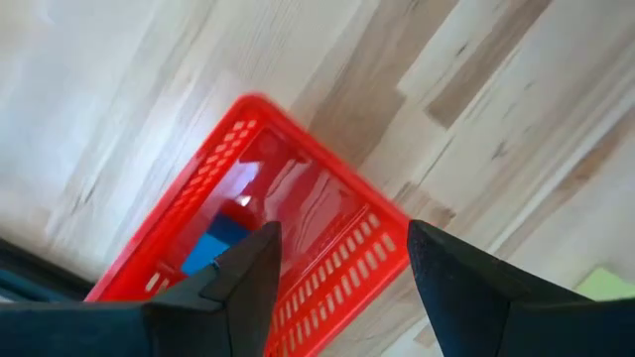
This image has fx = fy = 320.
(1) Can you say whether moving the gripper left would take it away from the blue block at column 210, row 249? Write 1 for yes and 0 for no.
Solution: 0
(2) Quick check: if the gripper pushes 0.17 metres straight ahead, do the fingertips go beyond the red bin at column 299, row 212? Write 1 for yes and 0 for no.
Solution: 1
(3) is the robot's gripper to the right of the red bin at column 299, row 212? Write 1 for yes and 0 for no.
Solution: 1
